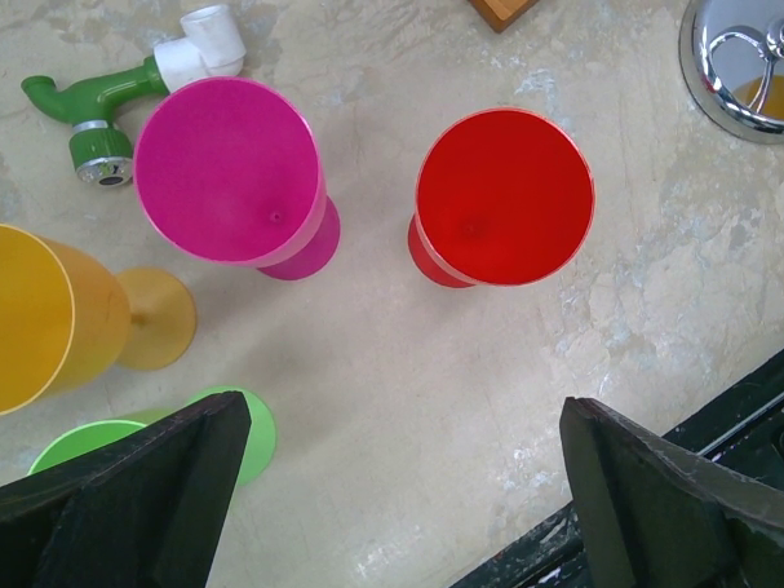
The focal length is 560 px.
Query: If you swept your gaze across the photo from one side edge to the other, which edge, right or left, should you start from to reach the pink cup @ (239, 206) as early as possible?
Result: Left.
Query: Where would the green cup @ (94, 432) land, bottom or top, once the image is given a quarter-turn clockwise?
Result: Top.
Query: To put the green cup @ (94, 432) at the image centre by turning the camera, should the camera turn left or right?
Result: Left.
Query: Trimming the image from the bottom edge upward, which of the red cup @ (505, 186) or the green cup @ (94, 432) stays visible longer?
Result: The red cup.
Query: Would pulling the yellow cup @ (7, 315) to the right bring it closer to the centre of the photo?
Result: Yes.
Query: If the red cup @ (505, 186) were nudged slightly to the left in the image, would the gap between it and the yellow cup @ (7, 315) in the photo shrink?
Result: Yes.
